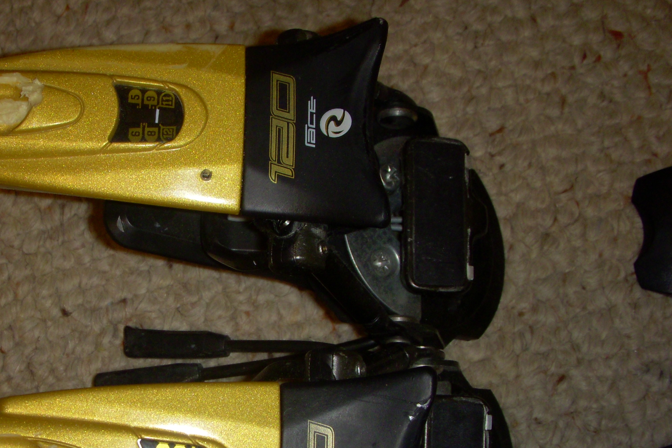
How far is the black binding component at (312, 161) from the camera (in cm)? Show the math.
Edges: (102, 221), (499, 221)
Real size ≈ 15.3 cm
Apparent size = 499 - 102 = 397 px
Focal length ≈ 1130 px
Depth = focal length · real size / apparent size = 1130 · 15.3 / 397 = 43.5 cm
